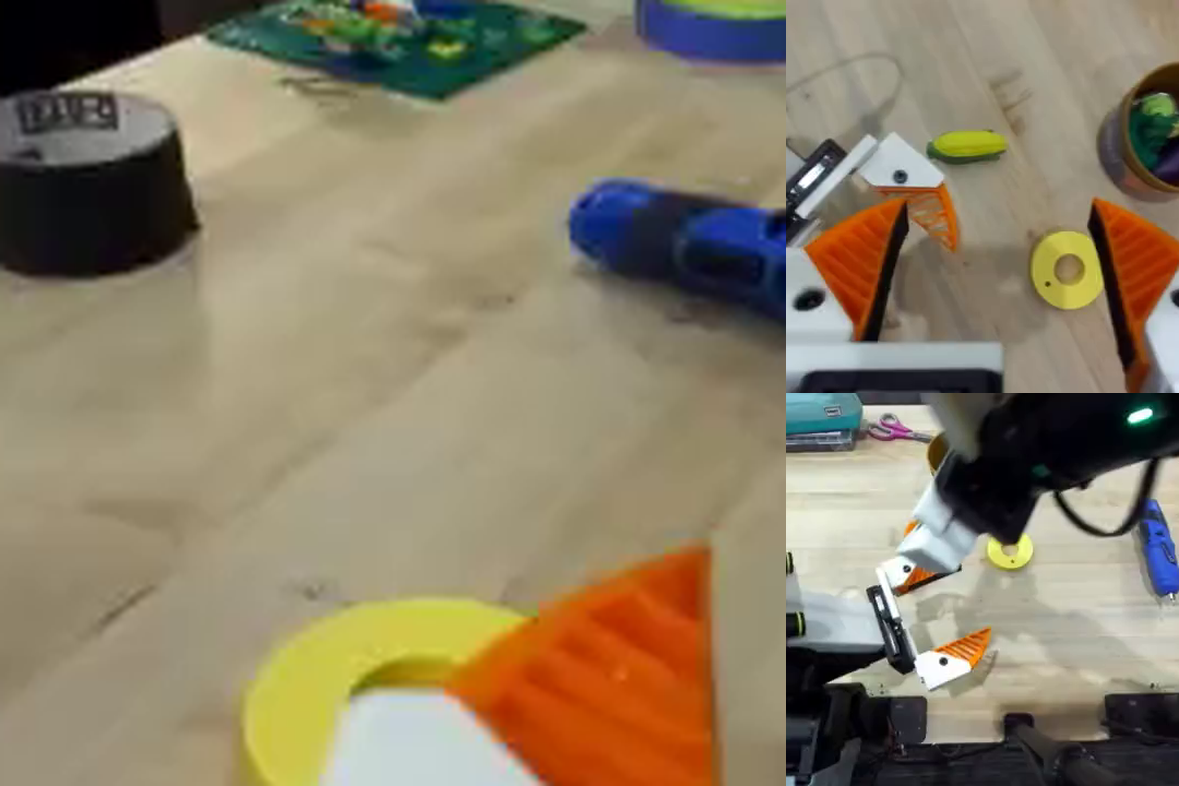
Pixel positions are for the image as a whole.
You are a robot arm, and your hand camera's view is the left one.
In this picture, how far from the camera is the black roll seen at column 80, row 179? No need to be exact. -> Somewhere near 61 cm.
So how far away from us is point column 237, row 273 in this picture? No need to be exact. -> Close to 63 cm.
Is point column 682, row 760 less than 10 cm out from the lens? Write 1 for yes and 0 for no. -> 0
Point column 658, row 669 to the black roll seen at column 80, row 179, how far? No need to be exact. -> Around 49 cm, point to point.
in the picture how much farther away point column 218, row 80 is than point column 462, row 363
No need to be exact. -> Approximately 27 cm.
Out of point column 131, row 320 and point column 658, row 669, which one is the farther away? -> That would be point column 131, row 320.
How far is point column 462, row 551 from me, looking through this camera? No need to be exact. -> The depth is 46 cm.
